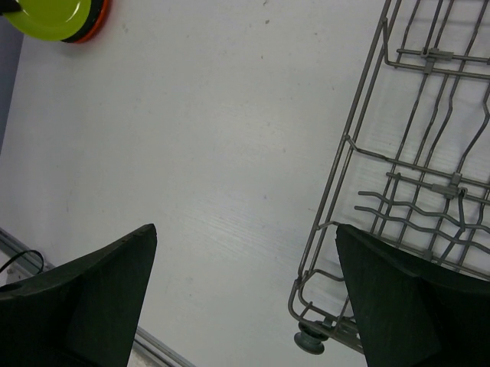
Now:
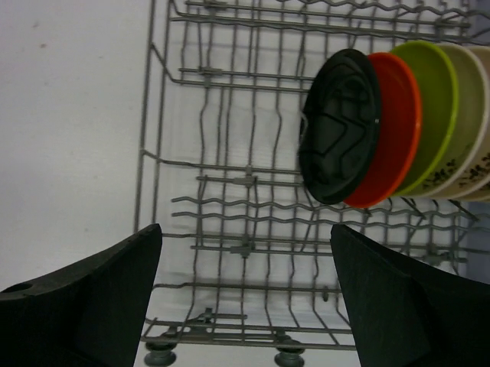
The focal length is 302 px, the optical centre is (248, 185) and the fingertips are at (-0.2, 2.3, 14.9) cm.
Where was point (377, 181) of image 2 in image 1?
out of view
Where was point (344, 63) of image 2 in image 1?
out of view
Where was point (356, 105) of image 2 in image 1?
out of view
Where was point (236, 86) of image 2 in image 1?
[466, 75]
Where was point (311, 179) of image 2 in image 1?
out of view
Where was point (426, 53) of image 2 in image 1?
out of view
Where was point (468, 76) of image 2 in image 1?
out of view
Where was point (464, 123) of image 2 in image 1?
out of view
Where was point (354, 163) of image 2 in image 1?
out of view
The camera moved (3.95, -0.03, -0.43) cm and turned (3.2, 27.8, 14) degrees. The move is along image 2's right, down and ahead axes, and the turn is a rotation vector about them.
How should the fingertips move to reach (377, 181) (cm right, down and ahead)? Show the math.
Match in image 1: out of view, so can't triangulate
Estimated depth ≈ 26.7 cm
Right of the camera = (x − centre x) × depth ÷ focal length = (377 − 248) × 26.7 ÷ 302 = 11.4 cm
Down from the camera = (y − centre y) × depth ÷ focal length = (181 − 185) × 26.7 ÷ 302 = -0.4 cm
Offset = (right, down, depth) − fingertips = (11.4, -0.4, 26.7) − (-0.2, 2.3, 14.9) = (11.6, -2.7, 11.8) cm
Would closing now pinch that exact spot? no
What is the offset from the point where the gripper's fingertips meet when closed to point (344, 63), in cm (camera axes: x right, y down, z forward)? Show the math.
Match in image 1: out of view, so can't triangulate
Estimated depth ≈ 27.0 cm
Right of the camera = (x − centre x) × depth ÷ focal length = (344 − 248) × 27.0 ÷ 302 = 8.6 cm
Down from the camera = (y − centre y) × depth ÷ focal length = (63 − 185) × 27.0 ÷ 302 = -10.9 cm
Offset = (right, down, depth) − fingertips = (8.6, -10.9, 27.0) − (-0.2, 2.3, 14.9) = (8.8, -13.2, 12.1) cm
Would closing now pinch that exact spot? no
